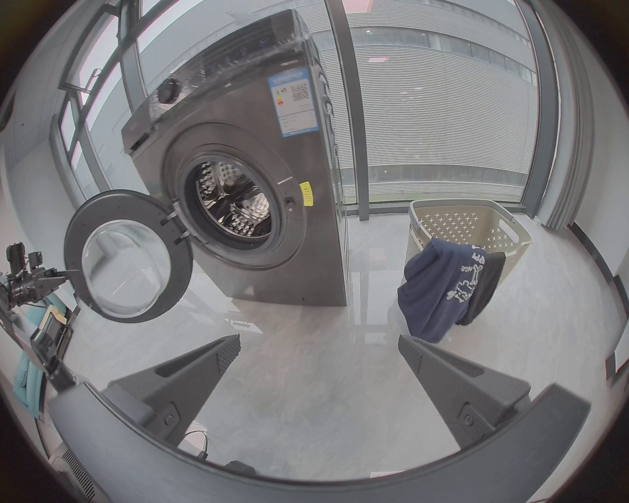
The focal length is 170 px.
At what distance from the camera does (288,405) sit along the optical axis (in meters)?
0.422

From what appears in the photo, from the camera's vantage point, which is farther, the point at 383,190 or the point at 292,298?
the point at 383,190

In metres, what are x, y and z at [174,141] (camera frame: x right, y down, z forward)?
(-0.338, -0.265, 0.289)

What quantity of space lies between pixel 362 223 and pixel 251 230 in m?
0.687

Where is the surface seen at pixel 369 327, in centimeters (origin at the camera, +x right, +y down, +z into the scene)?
(20.1, 28.2, 57.7)

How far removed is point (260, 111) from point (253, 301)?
2.432ft

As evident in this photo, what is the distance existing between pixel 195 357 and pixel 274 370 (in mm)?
594

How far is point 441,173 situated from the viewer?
0.923m

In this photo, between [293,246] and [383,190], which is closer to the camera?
[293,246]

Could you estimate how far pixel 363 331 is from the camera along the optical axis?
572 mm

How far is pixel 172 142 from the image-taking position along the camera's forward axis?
290mm

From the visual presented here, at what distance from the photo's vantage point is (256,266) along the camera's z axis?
561mm

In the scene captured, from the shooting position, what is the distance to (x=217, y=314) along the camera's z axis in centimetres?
73.7

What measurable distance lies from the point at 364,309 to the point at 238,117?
70.5 centimetres

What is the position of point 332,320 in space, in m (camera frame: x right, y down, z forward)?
(0.070, 0.267, 0.631)

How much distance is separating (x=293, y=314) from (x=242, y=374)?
0.311m

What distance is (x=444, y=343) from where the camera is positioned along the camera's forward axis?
457 mm

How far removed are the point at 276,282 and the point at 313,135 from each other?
474 millimetres

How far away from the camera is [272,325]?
65.7 centimetres

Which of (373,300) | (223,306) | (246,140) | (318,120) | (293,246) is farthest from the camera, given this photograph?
(223,306)

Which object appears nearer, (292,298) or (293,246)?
(293,246)

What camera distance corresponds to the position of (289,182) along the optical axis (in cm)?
34.0

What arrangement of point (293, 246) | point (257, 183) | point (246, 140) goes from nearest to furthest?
point (246, 140), point (257, 183), point (293, 246)
